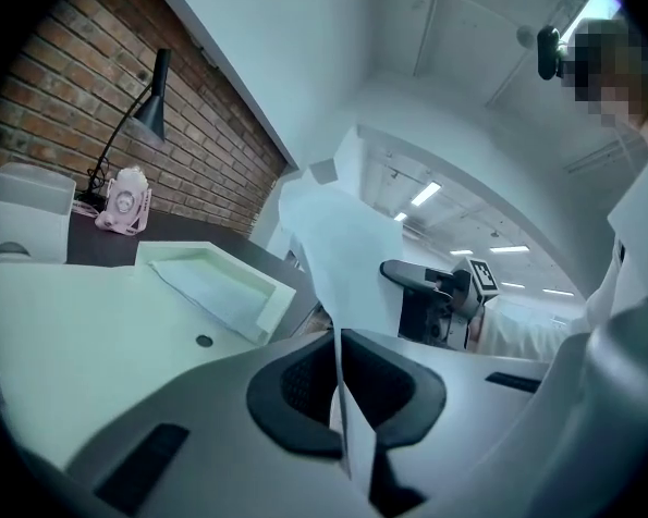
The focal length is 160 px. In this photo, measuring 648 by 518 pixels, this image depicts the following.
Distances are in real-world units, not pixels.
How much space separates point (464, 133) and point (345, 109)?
122.9cm

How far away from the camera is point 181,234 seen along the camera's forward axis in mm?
521

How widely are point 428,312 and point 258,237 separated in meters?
1.35

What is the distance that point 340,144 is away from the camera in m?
1.21

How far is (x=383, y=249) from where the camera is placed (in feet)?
0.69

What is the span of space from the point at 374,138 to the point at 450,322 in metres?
1.83

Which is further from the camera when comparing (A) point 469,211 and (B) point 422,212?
(B) point 422,212

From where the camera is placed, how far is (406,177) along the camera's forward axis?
3180 millimetres

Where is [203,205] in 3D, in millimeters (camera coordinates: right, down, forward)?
(-684, -296, 797)

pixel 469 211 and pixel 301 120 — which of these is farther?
pixel 469 211

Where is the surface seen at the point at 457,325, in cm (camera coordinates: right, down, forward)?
(16.6, 8.7, 16.4)

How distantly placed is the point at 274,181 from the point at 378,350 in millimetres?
1467

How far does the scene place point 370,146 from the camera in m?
2.78

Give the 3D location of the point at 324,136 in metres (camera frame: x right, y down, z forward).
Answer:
(-0.012, -1.063, 1.229)

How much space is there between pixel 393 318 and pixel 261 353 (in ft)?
0.57

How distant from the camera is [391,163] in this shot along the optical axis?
301.3 cm

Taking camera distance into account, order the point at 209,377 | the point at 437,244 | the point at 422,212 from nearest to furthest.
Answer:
the point at 209,377, the point at 422,212, the point at 437,244

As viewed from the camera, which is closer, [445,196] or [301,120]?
[301,120]

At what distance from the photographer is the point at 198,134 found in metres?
0.55

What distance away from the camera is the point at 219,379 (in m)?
0.05

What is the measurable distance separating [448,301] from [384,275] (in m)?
0.10

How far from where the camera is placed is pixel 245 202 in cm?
111.3

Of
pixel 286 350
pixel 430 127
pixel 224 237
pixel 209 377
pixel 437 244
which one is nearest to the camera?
pixel 209 377
